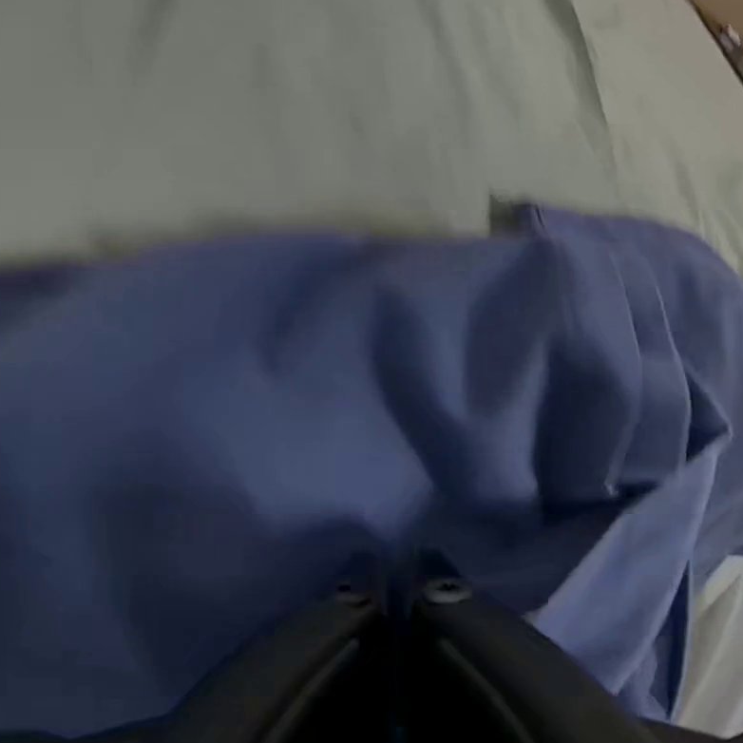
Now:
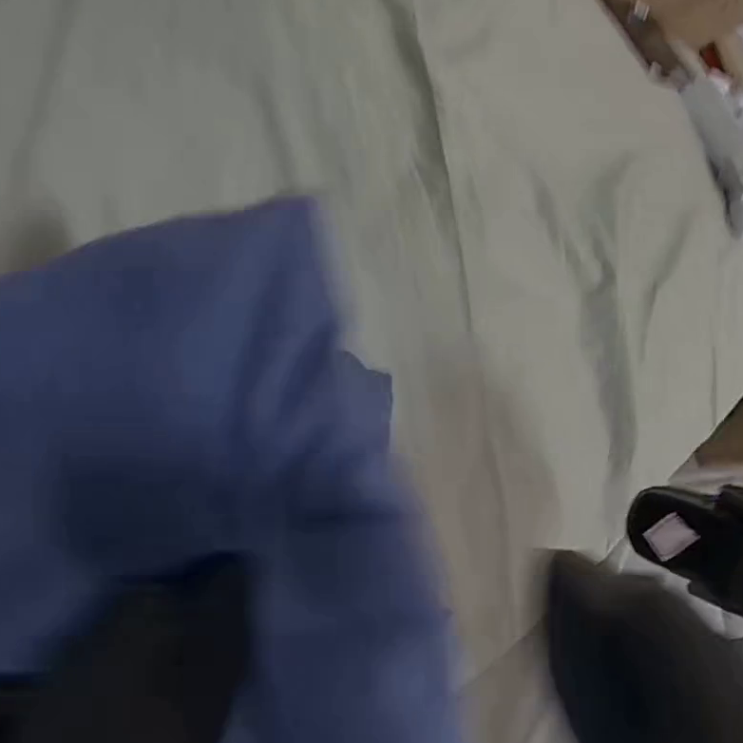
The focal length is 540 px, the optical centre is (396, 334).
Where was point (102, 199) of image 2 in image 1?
[259, 53]
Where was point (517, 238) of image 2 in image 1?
[667, 210]
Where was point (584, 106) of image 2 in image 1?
[703, 107]
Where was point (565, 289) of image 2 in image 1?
hidden
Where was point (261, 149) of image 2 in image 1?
[433, 53]
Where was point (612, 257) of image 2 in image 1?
[741, 254]
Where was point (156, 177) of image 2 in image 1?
[322, 47]
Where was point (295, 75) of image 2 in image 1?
out of view
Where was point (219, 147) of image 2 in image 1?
[390, 39]
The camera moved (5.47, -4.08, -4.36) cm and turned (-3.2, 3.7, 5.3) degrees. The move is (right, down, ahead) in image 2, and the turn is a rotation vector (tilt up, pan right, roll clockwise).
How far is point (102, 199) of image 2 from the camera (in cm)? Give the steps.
Match in image 1: (259, 53)
Lens distortion: too large to triangulate
Depth: about 19.1 cm
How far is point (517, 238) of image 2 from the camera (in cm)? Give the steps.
Match in image 1: (667, 210)
Lens distortion: too large to triangulate
Depth: about 33.3 cm
